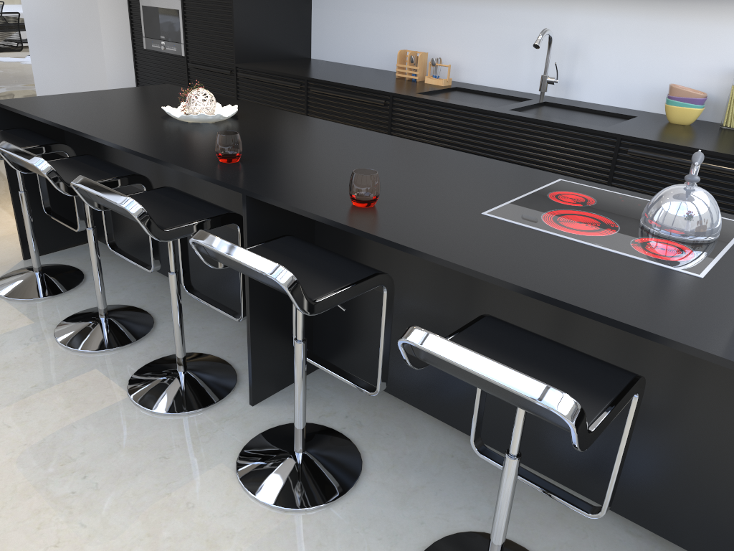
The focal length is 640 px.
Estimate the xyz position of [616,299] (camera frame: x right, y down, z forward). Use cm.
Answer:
(57, 5, 146)

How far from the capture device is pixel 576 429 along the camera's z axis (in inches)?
43.5

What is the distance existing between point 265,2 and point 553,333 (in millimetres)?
3989

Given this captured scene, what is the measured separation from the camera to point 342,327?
2437 mm

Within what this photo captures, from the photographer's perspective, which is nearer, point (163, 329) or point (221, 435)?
point (221, 435)

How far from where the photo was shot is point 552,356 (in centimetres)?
144

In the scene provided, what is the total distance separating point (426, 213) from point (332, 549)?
1020mm

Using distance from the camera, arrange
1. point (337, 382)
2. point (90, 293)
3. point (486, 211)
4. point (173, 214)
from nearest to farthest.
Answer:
point (486, 211), point (173, 214), point (337, 382), point (90, 293)

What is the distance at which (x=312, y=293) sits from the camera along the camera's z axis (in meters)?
1.66

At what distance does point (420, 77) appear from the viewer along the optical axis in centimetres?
447

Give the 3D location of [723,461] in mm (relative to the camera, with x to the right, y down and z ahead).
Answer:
(917, 478, 1635)

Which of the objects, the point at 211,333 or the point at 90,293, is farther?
the point at 90,293

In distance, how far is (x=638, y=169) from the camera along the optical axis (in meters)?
3.15

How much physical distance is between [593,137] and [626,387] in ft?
7.27

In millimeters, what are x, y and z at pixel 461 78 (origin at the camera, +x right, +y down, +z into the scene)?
(678, -1404, 4537)

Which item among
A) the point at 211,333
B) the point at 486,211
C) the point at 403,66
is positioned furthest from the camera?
the point at 403,66

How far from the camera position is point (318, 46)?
5313 mm

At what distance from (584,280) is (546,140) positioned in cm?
206

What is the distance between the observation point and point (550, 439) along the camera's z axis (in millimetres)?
1963

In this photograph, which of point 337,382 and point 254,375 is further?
point 337,382

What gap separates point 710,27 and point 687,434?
272 cm

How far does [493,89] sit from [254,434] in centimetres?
301

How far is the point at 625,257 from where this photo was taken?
5.55 feet
